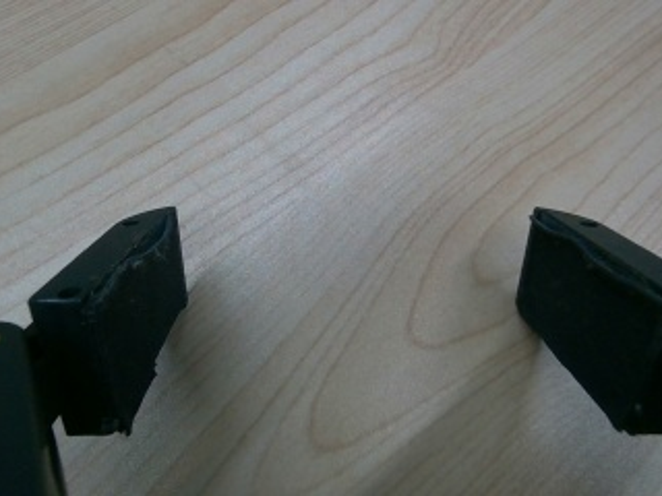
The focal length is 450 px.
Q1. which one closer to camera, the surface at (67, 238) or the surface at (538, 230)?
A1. the surface at (538, 230)

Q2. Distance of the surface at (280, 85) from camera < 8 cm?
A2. no

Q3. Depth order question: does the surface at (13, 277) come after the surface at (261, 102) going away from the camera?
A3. no

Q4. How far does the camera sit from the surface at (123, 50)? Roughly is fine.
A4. 13 cm

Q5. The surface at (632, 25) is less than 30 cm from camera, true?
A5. yes

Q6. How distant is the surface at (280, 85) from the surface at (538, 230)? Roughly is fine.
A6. 8 cm

